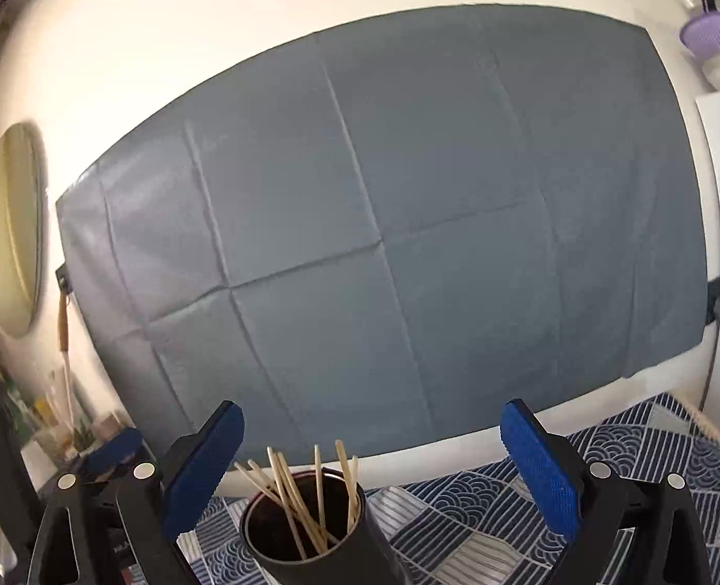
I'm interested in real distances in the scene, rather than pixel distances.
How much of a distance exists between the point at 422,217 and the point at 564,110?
261 mm

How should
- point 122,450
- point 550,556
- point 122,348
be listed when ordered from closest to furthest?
point 122,450
point 550,556
point 122,348

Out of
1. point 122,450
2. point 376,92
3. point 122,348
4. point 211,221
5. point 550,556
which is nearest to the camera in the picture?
point 122,450

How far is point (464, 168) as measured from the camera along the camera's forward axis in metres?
0.346

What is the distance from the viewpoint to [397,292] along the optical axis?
386 mm

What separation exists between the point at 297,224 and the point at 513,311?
0.295m

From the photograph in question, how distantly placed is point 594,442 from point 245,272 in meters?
0.517

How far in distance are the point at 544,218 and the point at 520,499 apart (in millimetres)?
352

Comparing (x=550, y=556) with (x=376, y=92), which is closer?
(x=550, y=556)

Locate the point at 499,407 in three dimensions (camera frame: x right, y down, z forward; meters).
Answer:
(0.205, 0.167, 0.415)

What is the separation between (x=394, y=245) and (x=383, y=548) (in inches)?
12.53

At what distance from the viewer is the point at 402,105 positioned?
0.335 metres

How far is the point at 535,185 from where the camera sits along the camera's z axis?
1.119 ft

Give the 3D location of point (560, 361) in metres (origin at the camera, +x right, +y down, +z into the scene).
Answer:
(0.292, 0.097, 0.390)

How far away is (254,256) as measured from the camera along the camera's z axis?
392mm

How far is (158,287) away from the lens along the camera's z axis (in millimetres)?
418

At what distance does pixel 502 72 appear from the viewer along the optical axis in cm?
30.9

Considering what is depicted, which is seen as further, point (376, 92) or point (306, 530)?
point (376, 92)

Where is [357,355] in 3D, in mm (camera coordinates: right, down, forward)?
(-3, 82, 409)

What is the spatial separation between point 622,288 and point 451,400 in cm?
31.5

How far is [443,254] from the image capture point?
371mm

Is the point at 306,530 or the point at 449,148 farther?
the point at 449,148

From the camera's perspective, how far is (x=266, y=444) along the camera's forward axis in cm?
46.7
